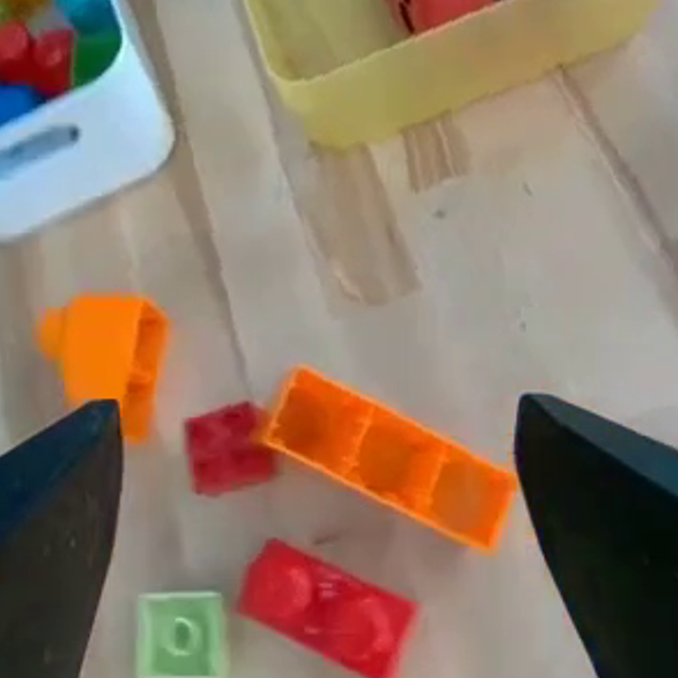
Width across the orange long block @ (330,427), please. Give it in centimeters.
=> about 3.1 centimeters
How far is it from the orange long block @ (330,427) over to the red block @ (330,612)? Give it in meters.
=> about 0.065 meters
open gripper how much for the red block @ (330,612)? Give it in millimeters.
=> about 28 millimeters
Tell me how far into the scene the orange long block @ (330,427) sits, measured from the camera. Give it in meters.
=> about 0.277 meters
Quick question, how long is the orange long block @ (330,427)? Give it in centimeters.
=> about 9.5 centimeters
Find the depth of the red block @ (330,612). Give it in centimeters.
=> about 26.8 centimeters
